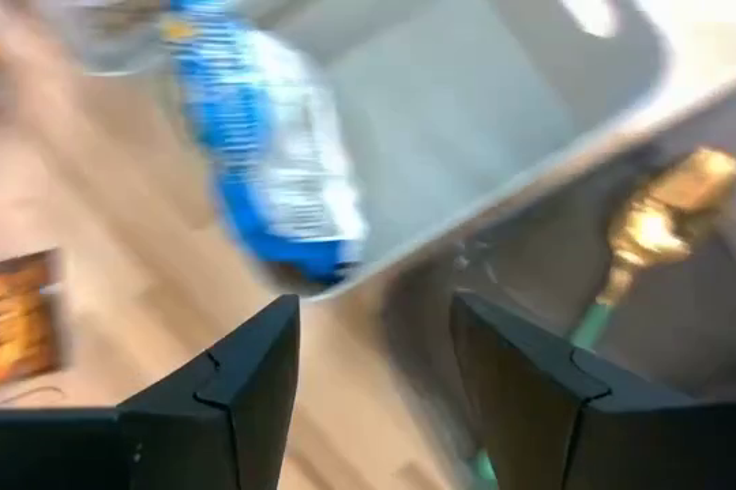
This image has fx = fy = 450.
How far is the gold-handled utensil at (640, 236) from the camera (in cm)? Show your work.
Actual size ≈ 3.3 cm
Endpoints: (618, 214), (666, 262)
Size in the image = √((666 − 618)² + (262 − 214)²) = 68 px
Distance from the camera = focal length × actual size / size in the image = 450 × 3.3 / 68 = 21.8 cm
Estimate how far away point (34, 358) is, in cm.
28.2
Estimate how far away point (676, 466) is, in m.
0.044
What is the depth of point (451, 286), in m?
0.255
